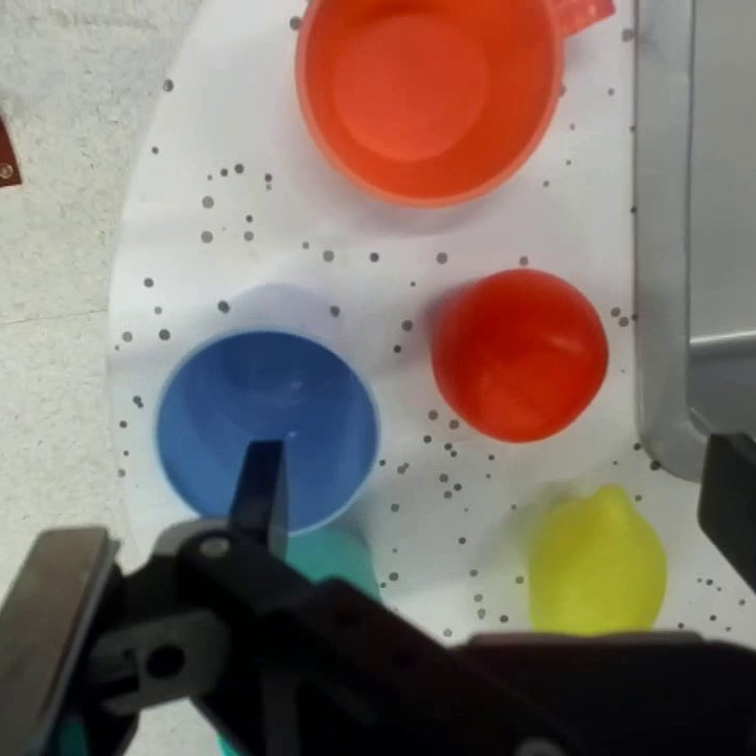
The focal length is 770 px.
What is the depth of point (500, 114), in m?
0.191
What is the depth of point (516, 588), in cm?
24.9
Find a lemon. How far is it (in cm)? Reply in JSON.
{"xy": [597, 567], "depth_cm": 21.1}
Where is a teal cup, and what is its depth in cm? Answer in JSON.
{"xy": [337, 558], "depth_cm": 22.2}
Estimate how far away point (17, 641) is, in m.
0.092
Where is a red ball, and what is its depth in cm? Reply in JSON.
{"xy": [521, 356], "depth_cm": 19.3}
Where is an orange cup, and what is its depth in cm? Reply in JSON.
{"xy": [424, 101], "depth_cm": 20.4}
